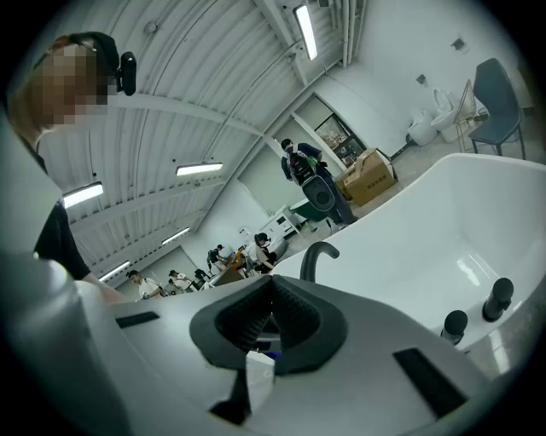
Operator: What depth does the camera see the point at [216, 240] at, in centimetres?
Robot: 493.7 centimetres
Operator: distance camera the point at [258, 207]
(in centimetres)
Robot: 403.7 centimetres
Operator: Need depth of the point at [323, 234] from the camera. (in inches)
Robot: 89.3 inches
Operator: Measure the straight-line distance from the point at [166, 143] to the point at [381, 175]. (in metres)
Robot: 3.436 metres
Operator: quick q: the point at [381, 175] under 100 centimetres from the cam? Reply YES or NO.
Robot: NO
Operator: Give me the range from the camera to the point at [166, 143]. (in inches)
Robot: 60.5 inches
